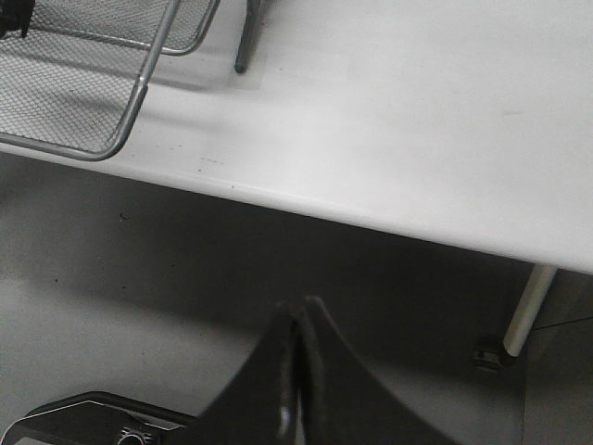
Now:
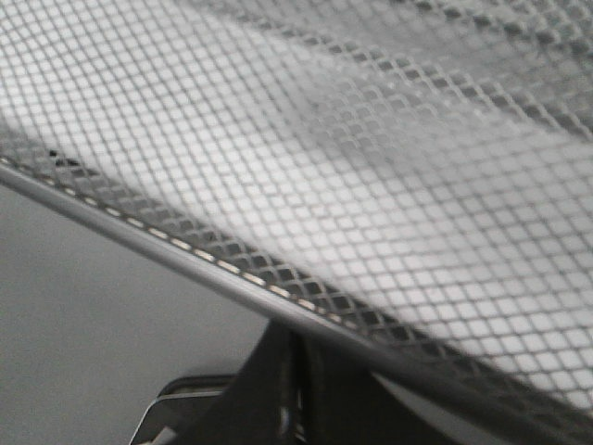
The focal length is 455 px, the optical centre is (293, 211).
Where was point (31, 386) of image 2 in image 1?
out of view
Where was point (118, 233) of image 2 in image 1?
out of view
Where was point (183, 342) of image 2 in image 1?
[39, 379]
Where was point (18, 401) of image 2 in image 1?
out of view
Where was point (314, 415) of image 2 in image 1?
on the gripper
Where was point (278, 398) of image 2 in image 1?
on the gripper
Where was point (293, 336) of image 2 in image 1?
on the gripper
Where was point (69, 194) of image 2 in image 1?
out of view
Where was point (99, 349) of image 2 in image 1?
out of view
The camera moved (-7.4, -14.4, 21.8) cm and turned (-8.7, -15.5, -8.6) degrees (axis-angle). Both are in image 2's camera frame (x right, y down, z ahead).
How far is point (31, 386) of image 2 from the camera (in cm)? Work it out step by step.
Match in image 1: out of view, so can't triangulate
Depth by eye ≈ 103.1 cm
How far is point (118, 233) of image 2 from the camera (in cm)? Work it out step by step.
Match in image 1: out of view, so can't triangulate
Depth by eye ≈ 21.5 cm
